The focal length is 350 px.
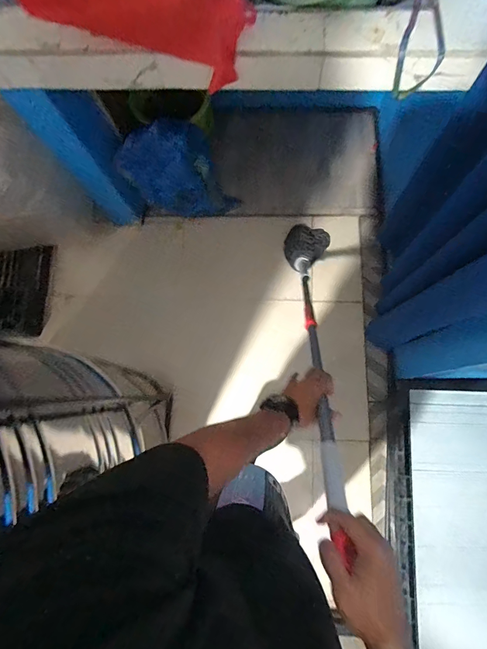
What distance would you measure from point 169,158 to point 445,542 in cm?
182.8

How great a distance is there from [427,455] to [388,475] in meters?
0.194

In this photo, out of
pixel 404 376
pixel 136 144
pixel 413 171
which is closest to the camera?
pixel 413 171

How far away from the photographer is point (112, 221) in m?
1.654

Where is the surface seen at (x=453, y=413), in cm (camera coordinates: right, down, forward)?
(77.3, 32.8, 121.8)

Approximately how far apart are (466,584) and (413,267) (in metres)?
1.128

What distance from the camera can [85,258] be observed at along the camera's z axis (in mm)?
1712

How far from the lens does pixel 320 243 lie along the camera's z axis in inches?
62.42

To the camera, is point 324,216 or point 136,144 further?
point 324,216

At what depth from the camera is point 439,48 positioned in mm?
781

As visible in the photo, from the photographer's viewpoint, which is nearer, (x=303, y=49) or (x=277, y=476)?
(x=303, y=49)

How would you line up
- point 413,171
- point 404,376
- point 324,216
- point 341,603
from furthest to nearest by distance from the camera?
point 324,216 → point 404,376 → point 413,171 → point 341,603

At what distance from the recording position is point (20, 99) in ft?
3.696

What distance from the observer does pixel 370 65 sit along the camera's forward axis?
836 millimetres

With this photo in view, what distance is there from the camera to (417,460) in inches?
47.60

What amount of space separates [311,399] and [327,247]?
108.8cm

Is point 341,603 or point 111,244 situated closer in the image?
point 341,603

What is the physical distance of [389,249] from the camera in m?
1.411

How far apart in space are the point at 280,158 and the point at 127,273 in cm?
92.6

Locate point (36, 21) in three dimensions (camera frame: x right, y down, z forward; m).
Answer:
(-0.442, -0.650, 0.798)

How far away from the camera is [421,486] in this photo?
1.194 meters

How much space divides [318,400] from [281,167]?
134.6 cm

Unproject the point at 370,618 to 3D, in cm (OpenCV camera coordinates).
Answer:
(13.7, 31.5, 35.7)
